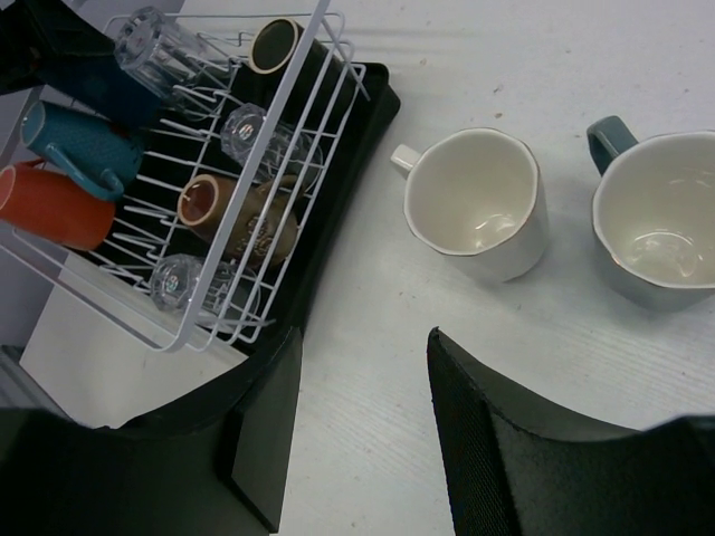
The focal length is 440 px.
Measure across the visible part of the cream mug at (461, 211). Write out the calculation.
Physical size ≈ 8.0 cm
Edge pixels: (408, 224), (543, 191)
Size in the image = √((543 − 408)² + (224 − 191)²) = 139 px
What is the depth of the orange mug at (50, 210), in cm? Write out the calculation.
Physical size ≈ 7.2 cm
Edge pixels: (40, 235), (65, 176)
Size in the image = √((65 − 40)² + (235 − 176)²) = 64 px
Distance from the camera = focal length × physical size / size in the image = 440 × 7.2 / 64 = 49.5 cm
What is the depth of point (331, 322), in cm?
41.4
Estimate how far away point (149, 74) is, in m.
0.426
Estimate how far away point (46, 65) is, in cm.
41.9
